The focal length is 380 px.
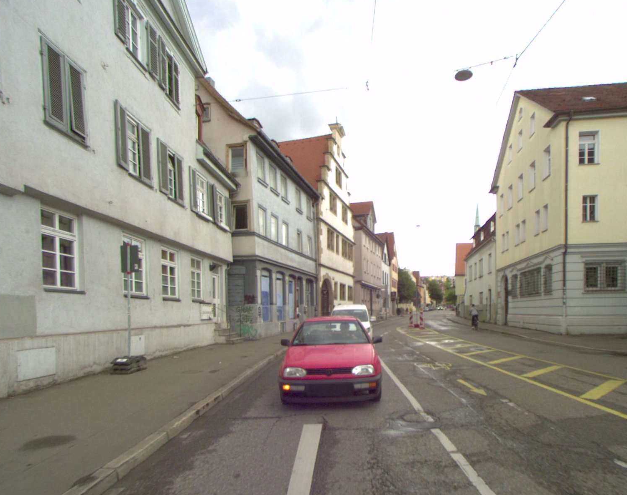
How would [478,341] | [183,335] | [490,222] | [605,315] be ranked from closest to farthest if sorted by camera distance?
1. [183,335]
2. [478,341]
3. [605,315]
4. [490,222]

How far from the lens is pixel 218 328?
16.6 m

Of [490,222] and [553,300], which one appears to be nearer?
[553,300]

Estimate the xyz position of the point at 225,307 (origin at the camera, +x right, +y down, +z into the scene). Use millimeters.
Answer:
(-3826, 2717, 17209)

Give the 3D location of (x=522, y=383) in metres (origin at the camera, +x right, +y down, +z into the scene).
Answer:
(4.25, 2.72, 6.99)

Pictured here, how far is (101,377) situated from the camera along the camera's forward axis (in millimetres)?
8719

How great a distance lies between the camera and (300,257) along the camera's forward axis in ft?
80.5

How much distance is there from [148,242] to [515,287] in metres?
23.5

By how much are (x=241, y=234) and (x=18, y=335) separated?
11.9m

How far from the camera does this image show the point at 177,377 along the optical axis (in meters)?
8.83

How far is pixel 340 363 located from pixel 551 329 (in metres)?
18.0

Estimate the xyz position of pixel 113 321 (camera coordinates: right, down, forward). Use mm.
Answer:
(-4805, 1859, 9556)

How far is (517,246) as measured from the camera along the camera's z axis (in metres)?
24.8

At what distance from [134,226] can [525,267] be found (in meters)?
22.1

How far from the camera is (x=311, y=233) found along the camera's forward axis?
89.1 ft

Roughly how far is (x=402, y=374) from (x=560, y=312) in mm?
14224

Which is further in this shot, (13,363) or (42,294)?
(42,294)

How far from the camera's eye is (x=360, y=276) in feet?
134

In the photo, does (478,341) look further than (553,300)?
No

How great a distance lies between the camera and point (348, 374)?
5.40 metres

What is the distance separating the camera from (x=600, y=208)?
18031mm

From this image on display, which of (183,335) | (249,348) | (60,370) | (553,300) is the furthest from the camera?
(553,300)

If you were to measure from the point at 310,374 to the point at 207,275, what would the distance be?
1099cm
